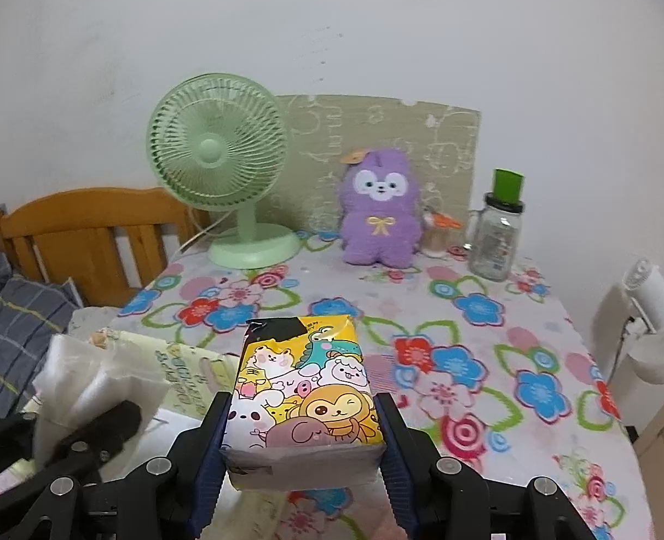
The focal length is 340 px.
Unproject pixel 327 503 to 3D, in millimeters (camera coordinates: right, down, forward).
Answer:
(0, 180, 218)

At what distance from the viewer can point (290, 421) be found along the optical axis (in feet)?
0.32

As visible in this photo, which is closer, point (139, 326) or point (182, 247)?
point (139, 326)

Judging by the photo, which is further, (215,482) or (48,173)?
(48,173)

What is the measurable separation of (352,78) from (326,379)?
0.60 meters

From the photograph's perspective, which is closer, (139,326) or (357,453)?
(357,453)

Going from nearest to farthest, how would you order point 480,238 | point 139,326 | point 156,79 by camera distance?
point 139,326 < point 480,238 < point 156,79

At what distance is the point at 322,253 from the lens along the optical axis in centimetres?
61.1

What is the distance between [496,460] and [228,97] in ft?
1.71

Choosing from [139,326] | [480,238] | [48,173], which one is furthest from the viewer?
[48,173]

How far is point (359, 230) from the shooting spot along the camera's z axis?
557 mm

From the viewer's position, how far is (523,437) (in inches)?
10.52

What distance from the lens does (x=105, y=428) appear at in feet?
0.37

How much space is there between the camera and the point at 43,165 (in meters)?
0.68

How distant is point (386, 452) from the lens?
0.290 feet

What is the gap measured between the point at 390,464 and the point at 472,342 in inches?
13.98

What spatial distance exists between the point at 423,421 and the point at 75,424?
0.947ft

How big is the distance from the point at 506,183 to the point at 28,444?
1.999ft

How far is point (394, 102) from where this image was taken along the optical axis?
0.57m

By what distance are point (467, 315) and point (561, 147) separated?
0.44 meters

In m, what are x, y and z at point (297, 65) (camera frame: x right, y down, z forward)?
(-0.056, -0.393, 0.558)

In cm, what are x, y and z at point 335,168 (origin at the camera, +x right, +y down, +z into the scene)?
(0.9, -20.1, 64.9)

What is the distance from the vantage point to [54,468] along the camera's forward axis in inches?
3.04
